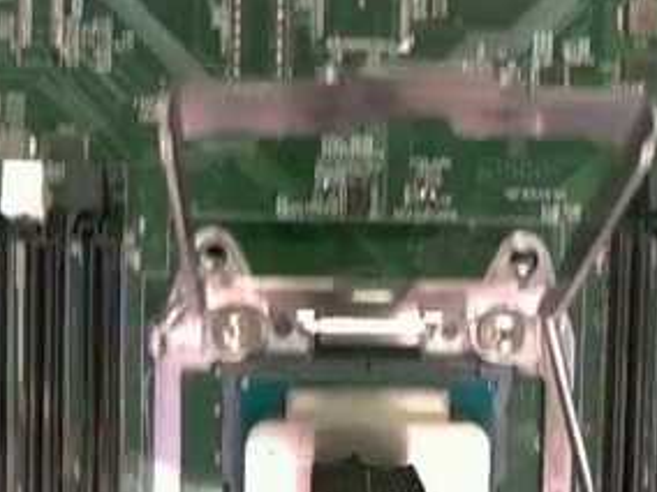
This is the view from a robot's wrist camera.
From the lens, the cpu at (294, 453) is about 163mm away.
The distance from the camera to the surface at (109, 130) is 164mm.
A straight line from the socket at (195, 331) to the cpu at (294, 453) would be 28mm long.
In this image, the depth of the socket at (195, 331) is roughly 166mm.
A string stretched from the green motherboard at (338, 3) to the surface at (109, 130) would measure 47mm.
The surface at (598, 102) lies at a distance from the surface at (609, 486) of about 71mm.
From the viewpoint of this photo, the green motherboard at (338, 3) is 162mm away.
